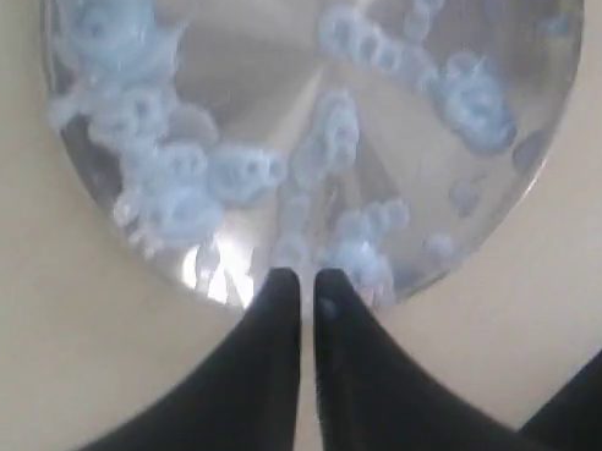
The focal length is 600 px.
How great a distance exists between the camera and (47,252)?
0.22 meters

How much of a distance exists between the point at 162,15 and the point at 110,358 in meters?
0.13

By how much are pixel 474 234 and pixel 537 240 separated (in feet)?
0.13

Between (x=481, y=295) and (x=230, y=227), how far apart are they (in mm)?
128

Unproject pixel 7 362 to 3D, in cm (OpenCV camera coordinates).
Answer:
(-10.6, 4.9, 22.4)

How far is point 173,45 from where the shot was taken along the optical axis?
21.0cm

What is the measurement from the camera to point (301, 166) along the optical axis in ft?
0.78

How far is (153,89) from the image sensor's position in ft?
0.70

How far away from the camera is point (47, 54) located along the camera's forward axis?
0.20 m

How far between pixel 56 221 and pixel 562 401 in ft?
0.86

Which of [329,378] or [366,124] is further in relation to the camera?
[366,124]

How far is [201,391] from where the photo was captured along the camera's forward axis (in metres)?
0.08

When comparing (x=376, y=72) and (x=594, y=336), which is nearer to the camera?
(x=376, y=72)

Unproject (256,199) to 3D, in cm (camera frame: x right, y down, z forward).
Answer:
(-1.8, -1.0, 23.6)

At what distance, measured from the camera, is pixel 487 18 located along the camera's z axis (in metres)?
0.24

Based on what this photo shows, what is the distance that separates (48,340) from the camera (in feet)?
0.74

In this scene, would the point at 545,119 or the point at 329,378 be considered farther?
the point at 545,119

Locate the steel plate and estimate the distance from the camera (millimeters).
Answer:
(247, 56), 218 millimeters
